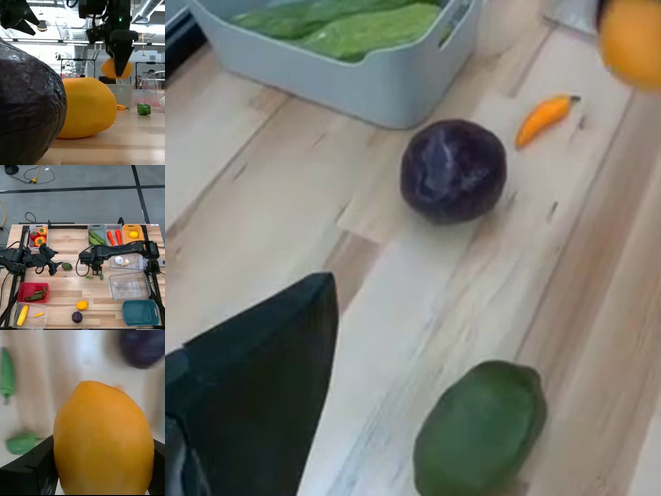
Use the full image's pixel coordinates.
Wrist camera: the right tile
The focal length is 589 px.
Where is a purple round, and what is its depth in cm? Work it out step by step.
Position in the image: (452, 167)
Edge pixels: (401, 172), (506, 172)
Apparent size = 506 - 401 = 105 px
Real size ≈ 6.1 cm
Depth = focal length · real size / apparent size = 589 · 6.1 / 105 = 34.2 cm
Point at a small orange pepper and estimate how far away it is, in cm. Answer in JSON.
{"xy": [548, 114], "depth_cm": 40.8}
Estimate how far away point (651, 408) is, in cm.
30.6
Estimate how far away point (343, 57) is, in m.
0.40
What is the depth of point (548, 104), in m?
0.41
